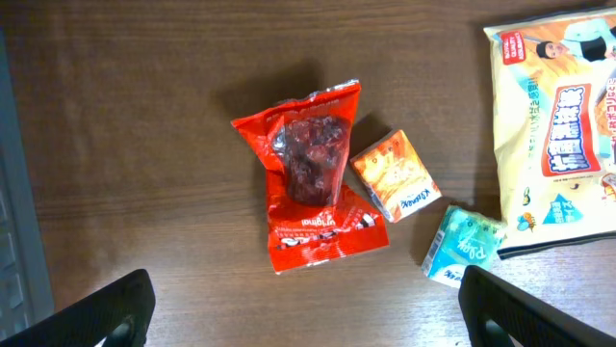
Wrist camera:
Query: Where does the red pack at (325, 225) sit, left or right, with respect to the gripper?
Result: Right
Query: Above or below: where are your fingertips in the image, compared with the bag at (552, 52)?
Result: Below
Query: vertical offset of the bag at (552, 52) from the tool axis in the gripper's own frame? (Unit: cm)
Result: 4.8 cm up
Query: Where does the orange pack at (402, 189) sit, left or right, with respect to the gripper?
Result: Right
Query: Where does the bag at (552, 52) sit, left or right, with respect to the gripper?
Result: Right
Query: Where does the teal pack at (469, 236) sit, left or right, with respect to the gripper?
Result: Right
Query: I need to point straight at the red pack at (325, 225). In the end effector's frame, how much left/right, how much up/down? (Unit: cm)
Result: 1.5 cm right, 8.3 cm down
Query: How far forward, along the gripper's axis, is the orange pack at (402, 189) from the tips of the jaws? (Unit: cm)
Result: 18.4 cm
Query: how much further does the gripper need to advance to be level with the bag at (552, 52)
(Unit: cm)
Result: 22.1 cm
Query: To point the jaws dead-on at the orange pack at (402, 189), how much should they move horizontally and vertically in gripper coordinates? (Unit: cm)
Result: 8.7 cm right, 6.8 cm down
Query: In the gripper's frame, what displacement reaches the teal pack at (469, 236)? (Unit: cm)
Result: 15.3 cm right, 11.2 cm down, 17.0 cm forward
